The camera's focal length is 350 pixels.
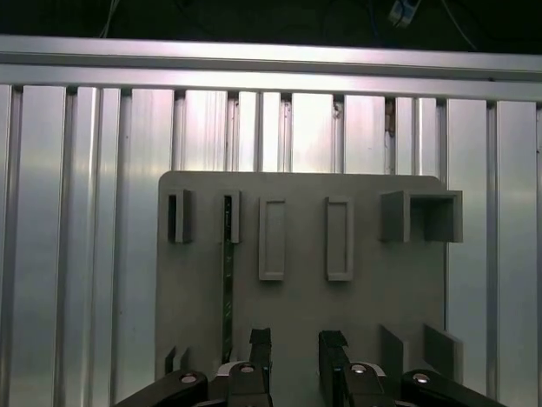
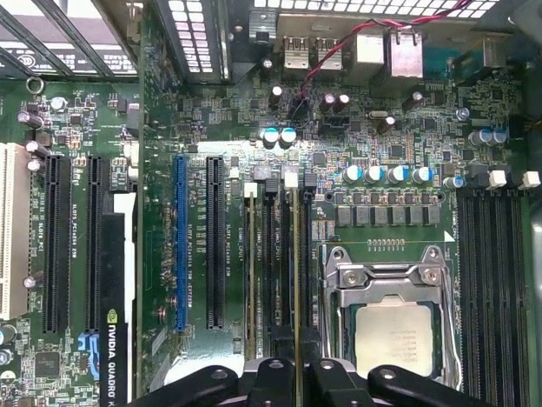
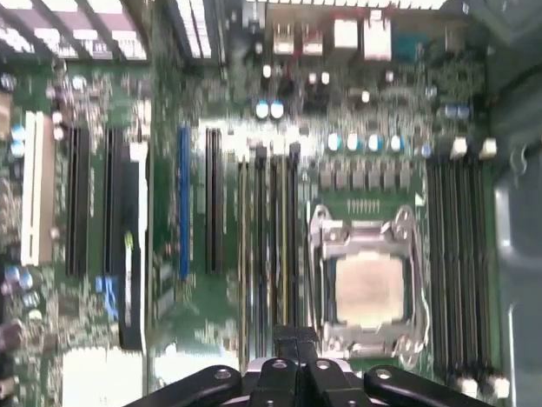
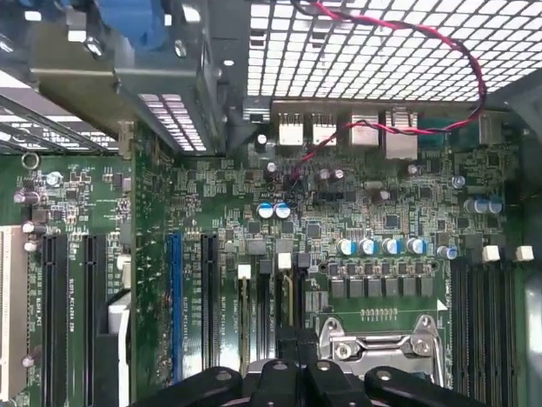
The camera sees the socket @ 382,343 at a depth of 19 centimeters.
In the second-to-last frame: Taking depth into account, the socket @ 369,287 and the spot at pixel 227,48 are 17 centimeters apart.
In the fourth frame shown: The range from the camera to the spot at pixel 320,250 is 20 centimeters.
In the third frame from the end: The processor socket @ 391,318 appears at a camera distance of 19 centimeters.
